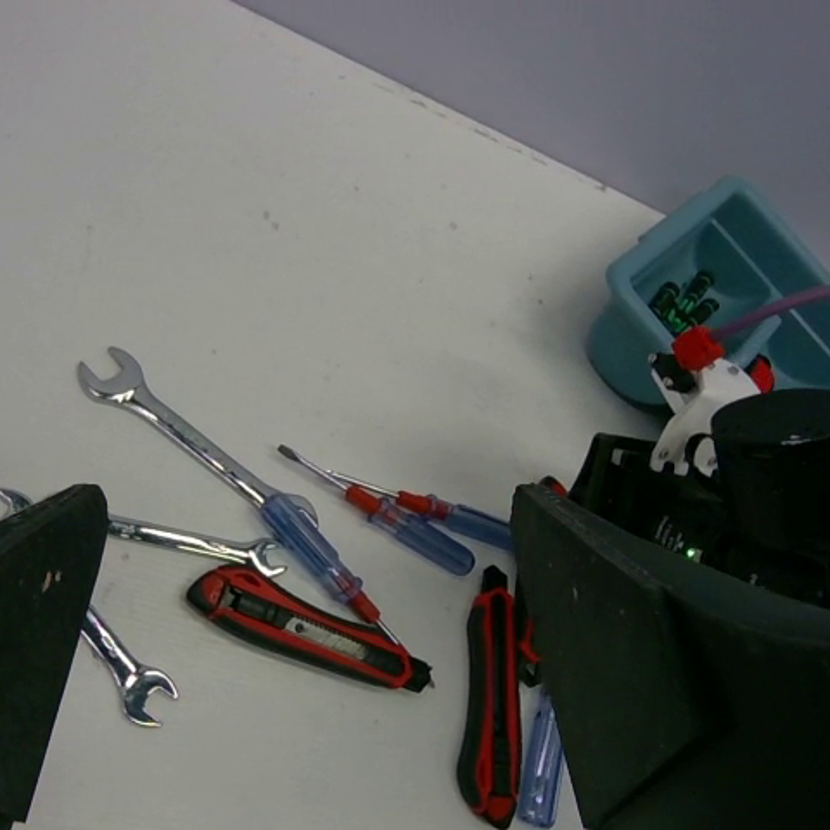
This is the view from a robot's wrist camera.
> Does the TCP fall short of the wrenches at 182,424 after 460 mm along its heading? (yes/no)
no
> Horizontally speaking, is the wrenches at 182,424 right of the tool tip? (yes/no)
no
